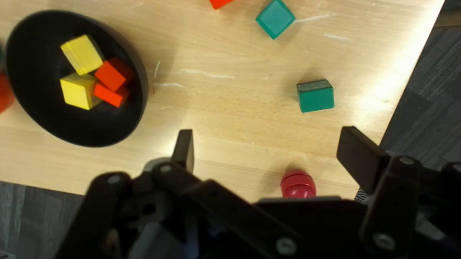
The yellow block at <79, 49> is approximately 0.038 metres in width.
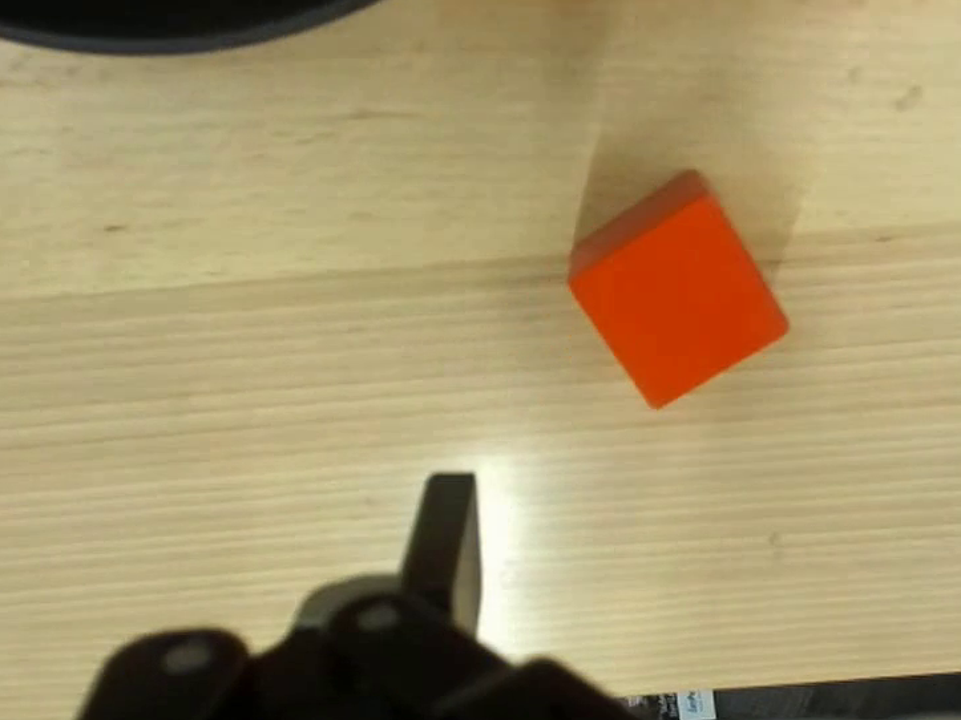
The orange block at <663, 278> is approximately 0.038 metres in width.
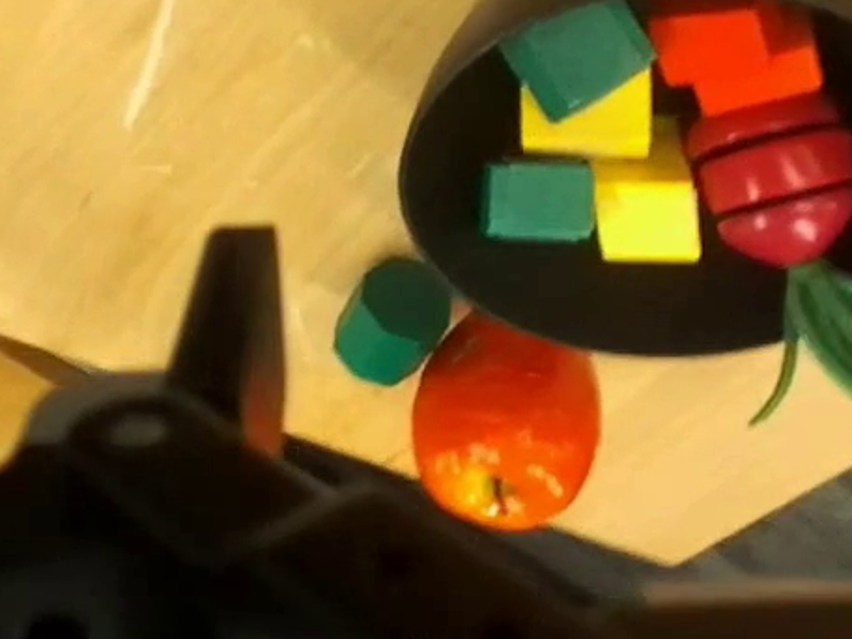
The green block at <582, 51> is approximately 0.037 metres in width.
